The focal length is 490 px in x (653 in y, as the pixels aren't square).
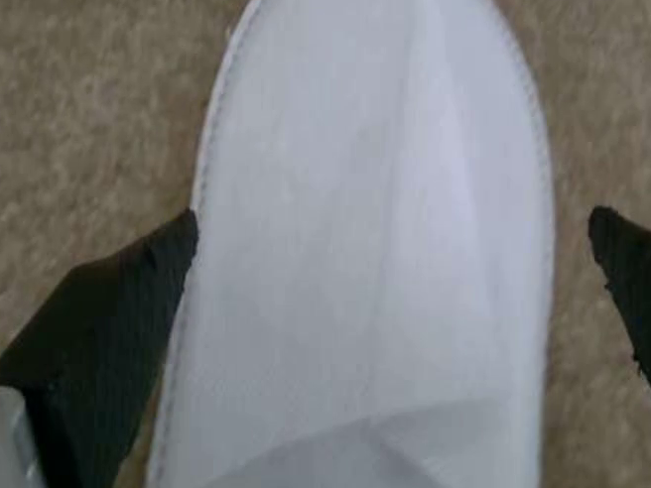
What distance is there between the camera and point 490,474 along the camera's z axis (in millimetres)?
120

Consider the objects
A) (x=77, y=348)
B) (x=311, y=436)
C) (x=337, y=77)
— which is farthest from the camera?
(x=337, y=77)

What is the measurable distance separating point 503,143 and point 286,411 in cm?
9.3

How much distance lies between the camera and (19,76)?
145 millimetres

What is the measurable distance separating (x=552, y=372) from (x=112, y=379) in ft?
0.38

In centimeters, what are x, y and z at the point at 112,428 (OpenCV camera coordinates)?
(-3.5, 2.3, 8.4)

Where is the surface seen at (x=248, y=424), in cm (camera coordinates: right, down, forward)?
(-1.8, 3.2, 11.8)

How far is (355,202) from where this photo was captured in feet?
0.45

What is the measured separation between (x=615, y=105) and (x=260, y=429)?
0.16 metres

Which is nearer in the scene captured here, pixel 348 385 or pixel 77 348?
pixel 77 348

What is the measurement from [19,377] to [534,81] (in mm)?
168

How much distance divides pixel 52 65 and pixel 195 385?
87mm

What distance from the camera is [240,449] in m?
0.12

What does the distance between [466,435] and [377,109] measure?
76 millimetres

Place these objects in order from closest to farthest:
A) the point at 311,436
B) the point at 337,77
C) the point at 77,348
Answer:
the point at 77,348 → the point at 311,436 → the point at 337,77

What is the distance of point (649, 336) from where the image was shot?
0.10 metres

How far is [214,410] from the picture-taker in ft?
0.39

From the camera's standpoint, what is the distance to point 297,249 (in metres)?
0.13

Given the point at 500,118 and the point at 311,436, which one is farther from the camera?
the point at 500,118

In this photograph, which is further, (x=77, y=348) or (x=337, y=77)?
(x=337, y=77)

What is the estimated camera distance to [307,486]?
11.6cm

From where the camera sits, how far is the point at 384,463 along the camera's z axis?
118 mm

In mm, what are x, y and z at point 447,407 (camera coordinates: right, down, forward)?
(31, 31, 123)
